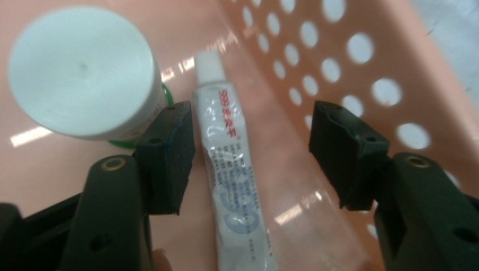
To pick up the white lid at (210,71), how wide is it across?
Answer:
Close to 12 mm.
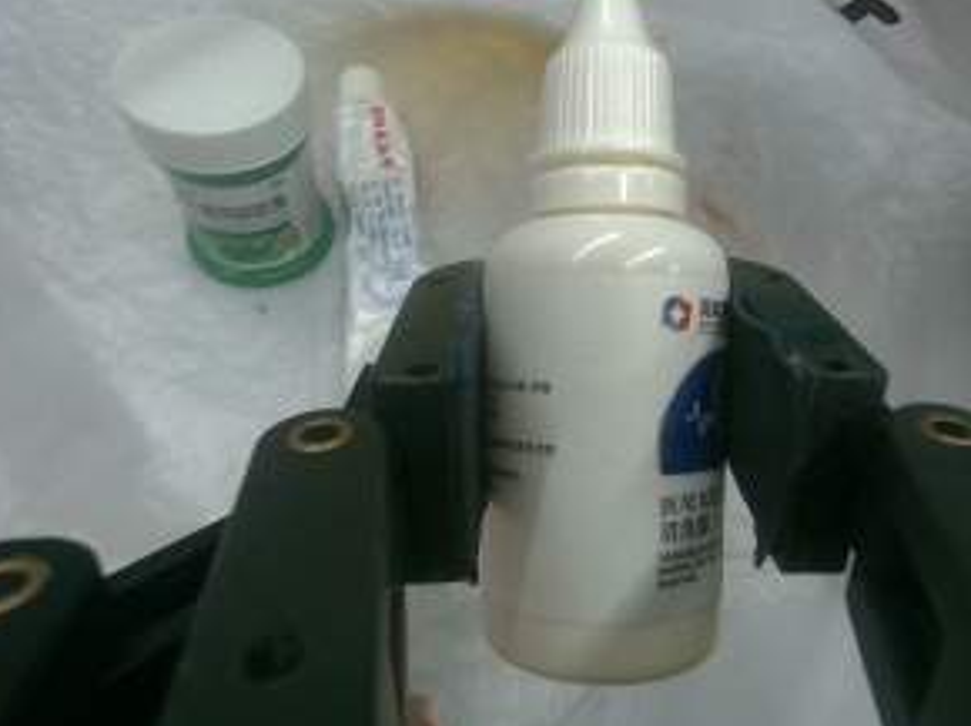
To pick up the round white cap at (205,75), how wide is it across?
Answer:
Close to 39 mm.
